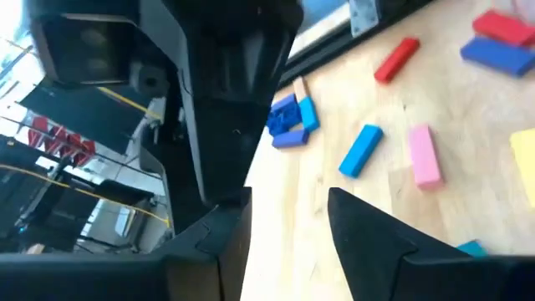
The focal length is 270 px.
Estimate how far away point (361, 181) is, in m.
0.355
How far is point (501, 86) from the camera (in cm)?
29.2
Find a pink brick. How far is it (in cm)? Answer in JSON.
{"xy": [428, 179], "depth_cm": 28.3}
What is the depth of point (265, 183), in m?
0.491
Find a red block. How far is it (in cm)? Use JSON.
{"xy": [404, 51], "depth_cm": 40.0}
